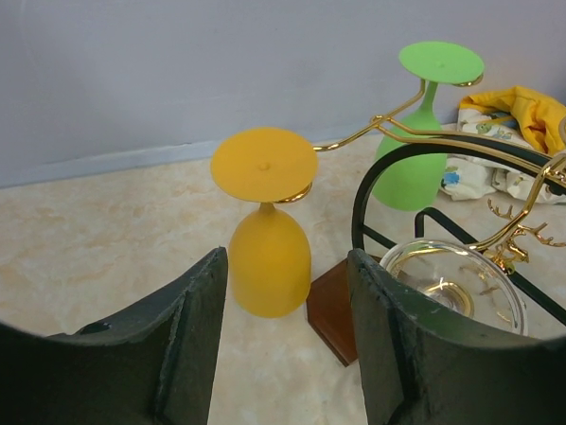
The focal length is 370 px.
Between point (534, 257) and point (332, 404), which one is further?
point (534, 257)

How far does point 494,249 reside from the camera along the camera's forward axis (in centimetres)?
26.3

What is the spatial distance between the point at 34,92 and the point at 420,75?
49.2 cm

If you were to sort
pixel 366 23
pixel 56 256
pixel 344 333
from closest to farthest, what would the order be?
1. pixel 344 333
2. pixel 56 256
3. pixel 366 23

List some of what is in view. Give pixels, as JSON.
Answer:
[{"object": "orange glass", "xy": [267, 257]}, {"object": "clear glass", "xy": [456, 286]}]

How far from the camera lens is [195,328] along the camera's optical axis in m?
0.099

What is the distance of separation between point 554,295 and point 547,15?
454 mm

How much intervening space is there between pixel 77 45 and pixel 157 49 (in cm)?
9.7

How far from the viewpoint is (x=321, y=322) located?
0.432 meters

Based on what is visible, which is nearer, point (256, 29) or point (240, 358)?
point (240, 358)

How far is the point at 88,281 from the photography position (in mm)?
467

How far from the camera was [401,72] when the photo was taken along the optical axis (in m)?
0.612

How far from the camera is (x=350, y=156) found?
24.65 inches

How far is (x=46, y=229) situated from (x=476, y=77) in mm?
554

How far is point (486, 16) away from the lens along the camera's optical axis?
57.0 centimetres

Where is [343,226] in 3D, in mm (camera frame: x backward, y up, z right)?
(-534, -20, 87)

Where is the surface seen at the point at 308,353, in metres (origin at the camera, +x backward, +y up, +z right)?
(-0.421, -0.161, 0.029)

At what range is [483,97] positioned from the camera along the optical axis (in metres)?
0.667
